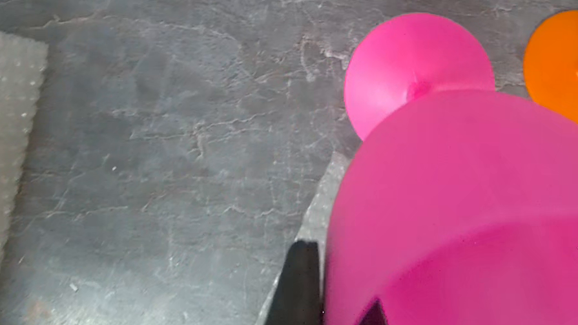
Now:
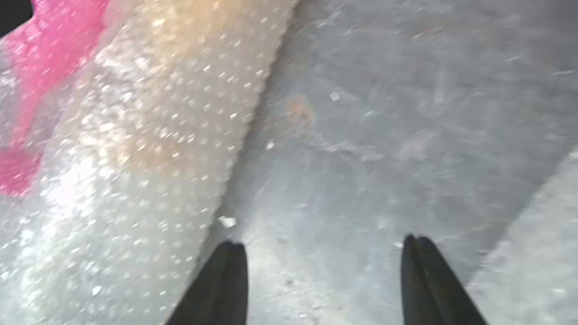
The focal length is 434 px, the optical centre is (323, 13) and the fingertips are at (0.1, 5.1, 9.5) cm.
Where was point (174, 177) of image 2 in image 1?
out of view
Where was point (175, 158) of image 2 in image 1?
out of view
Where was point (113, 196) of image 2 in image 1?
out of view
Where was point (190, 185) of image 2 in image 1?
out of view
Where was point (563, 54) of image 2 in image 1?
[264, 197]
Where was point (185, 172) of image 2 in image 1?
out of view
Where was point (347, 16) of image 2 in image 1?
[74, 201]
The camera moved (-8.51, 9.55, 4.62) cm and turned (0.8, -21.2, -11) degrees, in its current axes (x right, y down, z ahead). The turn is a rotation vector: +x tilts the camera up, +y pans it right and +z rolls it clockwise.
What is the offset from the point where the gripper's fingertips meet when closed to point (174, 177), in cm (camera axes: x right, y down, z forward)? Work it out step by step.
Same point in image 1: out of view, so can't triangulate
Depth ~ 24.7 cm
Right of the camera ~ -8.5 cm
Down from the camera ~ 8.7 cm
Offset = (right, down, depth) - fingertips = (-8.5, 8.7, 24.7) - (0.1, 5.1, 9.5) = (-8.6, 3.6, 15.2) cm
Between the fingers? no
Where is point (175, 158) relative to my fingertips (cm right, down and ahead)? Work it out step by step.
Same point in image 1: out of view, so can't triangulate
Depth ~ 24.5 cm
Right of the camera ~ -8.4 cm
Down from the camera ~ 7.6 cm
Offset = (right, down, depth) - fingertips = (-8.4, 7.6, 24.5) - (0.1, 5.1, 9.5) = (-8.5, 2.5, 15.0) cm
Between the fingers? no
